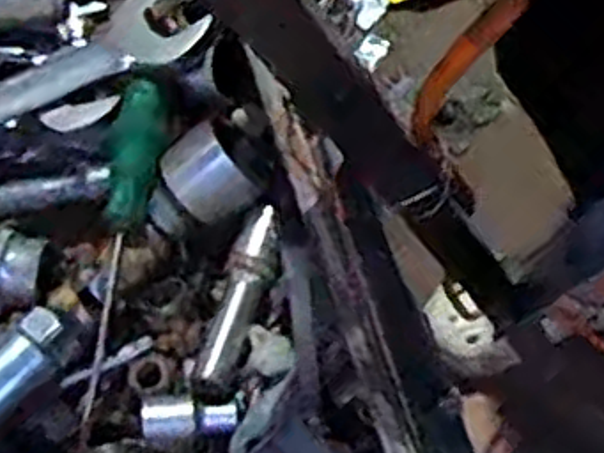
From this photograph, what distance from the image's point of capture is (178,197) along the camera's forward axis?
1.401ft

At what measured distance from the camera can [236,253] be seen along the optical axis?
1.392 feet

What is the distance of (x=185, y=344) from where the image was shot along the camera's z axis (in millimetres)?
427

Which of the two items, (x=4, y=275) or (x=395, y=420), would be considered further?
(x=4, y=275)

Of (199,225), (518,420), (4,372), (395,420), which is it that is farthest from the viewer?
(518,420)

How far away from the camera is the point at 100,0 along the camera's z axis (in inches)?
19.63

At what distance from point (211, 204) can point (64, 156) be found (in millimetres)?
71

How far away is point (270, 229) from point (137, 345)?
72 mm

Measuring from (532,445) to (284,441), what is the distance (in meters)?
0.732

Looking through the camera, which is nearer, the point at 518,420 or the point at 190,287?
the point at 190,287

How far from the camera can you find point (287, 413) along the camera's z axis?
399 millimetres

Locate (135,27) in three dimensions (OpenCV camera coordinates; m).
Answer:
(-0.071, -0.086, 0.446)

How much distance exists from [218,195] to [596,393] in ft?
2.470

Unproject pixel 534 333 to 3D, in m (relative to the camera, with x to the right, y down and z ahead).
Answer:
(0.251, 0.116, 1.106)

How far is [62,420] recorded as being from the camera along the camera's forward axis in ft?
1.372

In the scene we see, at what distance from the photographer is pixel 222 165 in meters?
0.426

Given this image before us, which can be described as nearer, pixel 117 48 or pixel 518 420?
pixel 117 48

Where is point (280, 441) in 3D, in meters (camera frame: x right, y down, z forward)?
(-0.008, 0.082, 0.396)

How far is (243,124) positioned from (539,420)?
2.396 ft

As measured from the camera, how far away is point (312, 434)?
396 millimetres

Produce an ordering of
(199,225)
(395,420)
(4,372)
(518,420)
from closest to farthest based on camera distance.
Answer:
(395,420), (4,372), (199,225), (518,420)

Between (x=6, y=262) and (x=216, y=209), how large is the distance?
0.284 ft

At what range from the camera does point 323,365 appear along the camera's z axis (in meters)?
0.408
